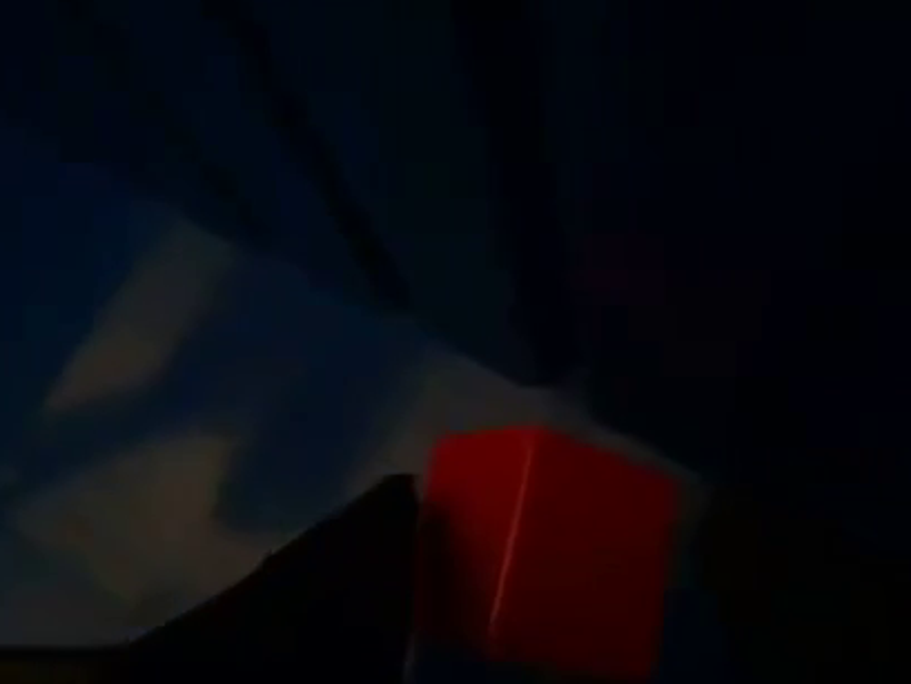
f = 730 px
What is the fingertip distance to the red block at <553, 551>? 0.016 m
